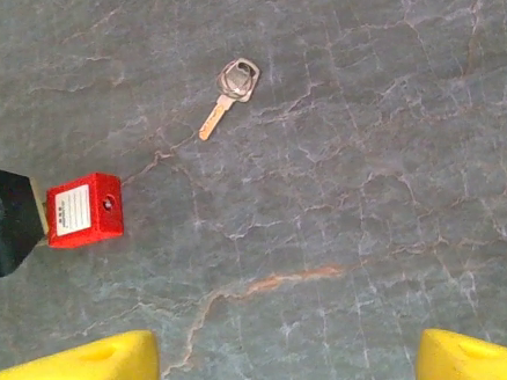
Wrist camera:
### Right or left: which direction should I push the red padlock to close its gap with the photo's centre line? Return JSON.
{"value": "right"}

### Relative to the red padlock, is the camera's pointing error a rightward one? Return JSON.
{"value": "yes"}

